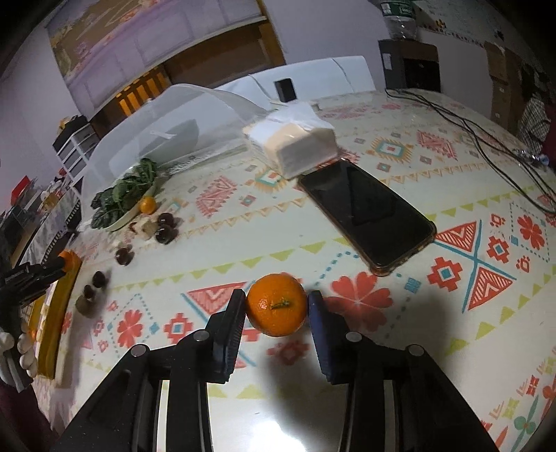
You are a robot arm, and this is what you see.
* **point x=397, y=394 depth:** 52 mm.
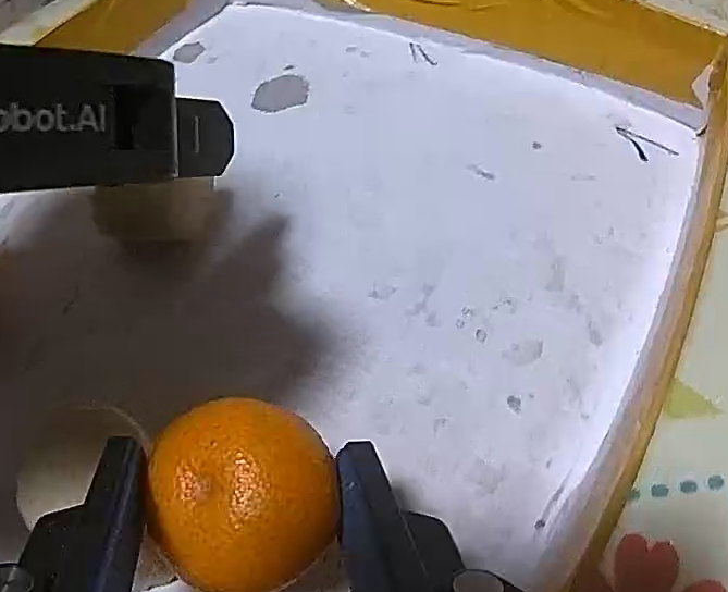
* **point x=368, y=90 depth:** 245 mm.
